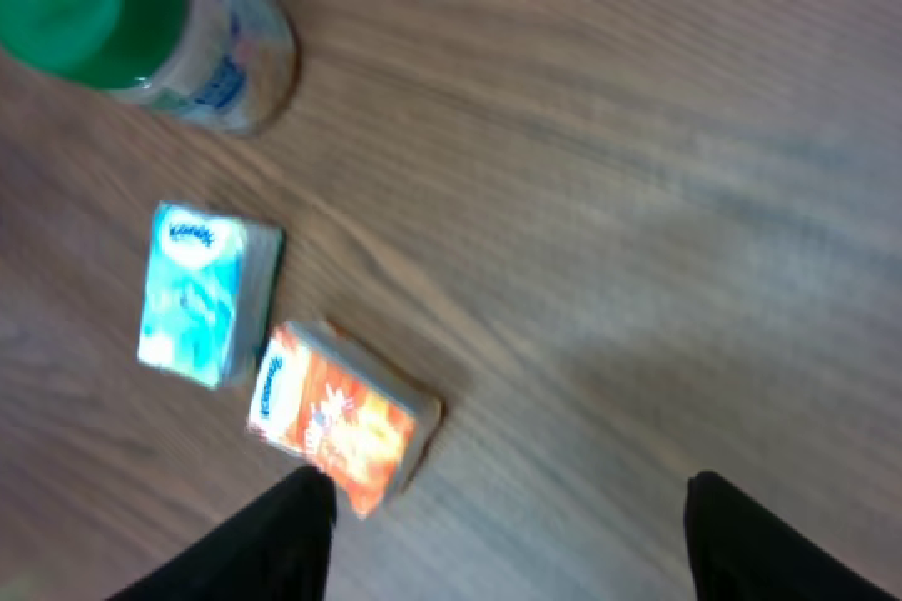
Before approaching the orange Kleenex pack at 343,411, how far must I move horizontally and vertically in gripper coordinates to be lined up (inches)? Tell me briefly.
Shift 2.8 in left and 2.2 in down.
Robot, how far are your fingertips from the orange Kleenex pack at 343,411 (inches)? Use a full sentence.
The separation between the fingertips and the orange Kleenex pack at 343,411 measures 5.4 in.
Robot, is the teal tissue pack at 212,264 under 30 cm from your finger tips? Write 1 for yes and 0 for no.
1
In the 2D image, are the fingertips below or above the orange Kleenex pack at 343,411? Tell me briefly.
In the 2D image, the fingertips are below the orange Kleenex pack at 343,411.
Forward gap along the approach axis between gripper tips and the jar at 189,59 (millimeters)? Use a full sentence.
Along where the gripper points, the separation between its tips and the jar at 189,59 is 146 mm.
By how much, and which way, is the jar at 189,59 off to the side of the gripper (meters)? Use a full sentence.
To line the gripper up with the jar at 189,59, it needs to move 0.124 m left.
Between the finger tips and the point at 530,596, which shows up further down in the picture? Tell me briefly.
The point at 530,596 is further down in the picture.
